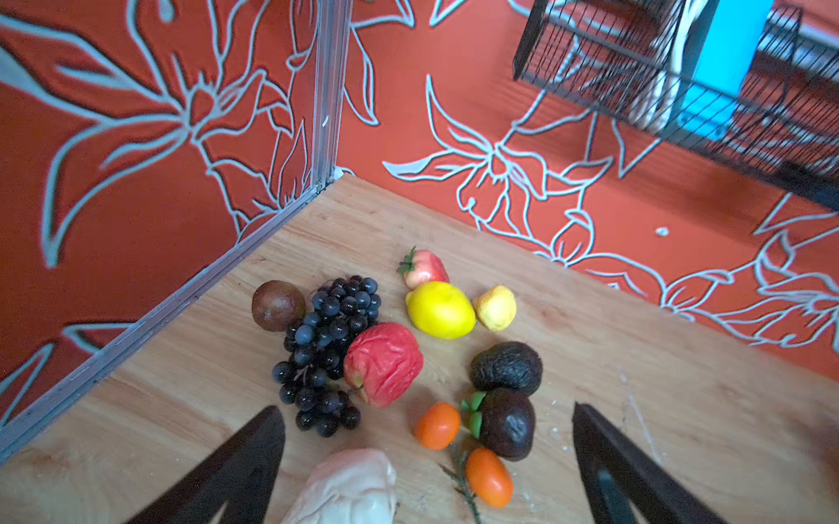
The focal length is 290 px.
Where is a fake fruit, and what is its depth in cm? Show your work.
Position in the image: (384, 363)
Edge pixels: (355, 338), (410, 385)
Apparent size = sqrt((410 - 355)^2 + (385 - 338)^2) = 72 px
Physical size ≈ 6.7 cm
Distance from the camera = focal length * physical size / apparent size = 290 * 6.7 / 72 = 27.0 cm
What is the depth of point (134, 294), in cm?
31.3
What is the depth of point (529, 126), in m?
0.48
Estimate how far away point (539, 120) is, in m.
0.47
